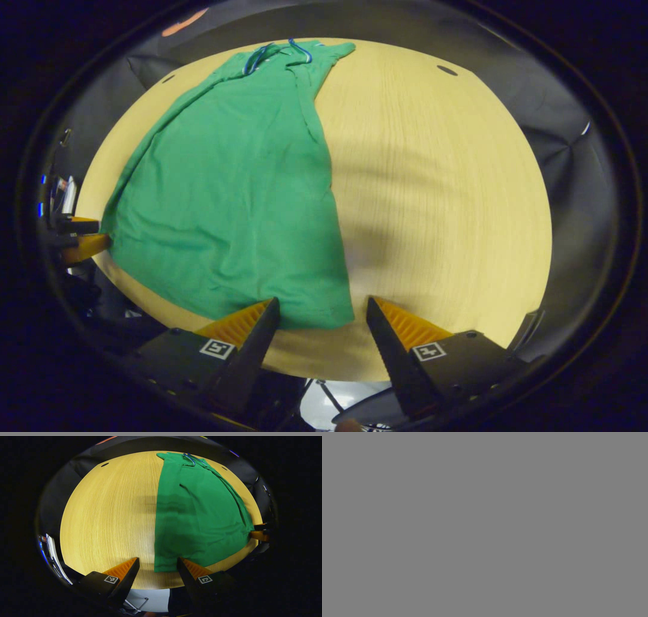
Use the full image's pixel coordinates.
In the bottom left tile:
Prompt: How far does the shirt @ (198, 513) sit from the worktop @ (108, 516)?
1: 41 cm
2: 20 cm
Response: 2: 20 cm

Prompt: What is the depth value of the shirt @ (198, 513)?
1: 16 cm
2: 4 cm
3: 8 cm
Response: 1: 16 cm

Prompt: I want to know how far the worktop @ (108, 516) is from the camera.
1: 3 cm
2: 15 cm
3: 5 cm
4: 9 cm
Response: 2: 15 cm

Prompt: Estimate the distance from the camera to pixel (156, 547).
1: 14 cm
2: 7 cm
Response: 1: 14 cm

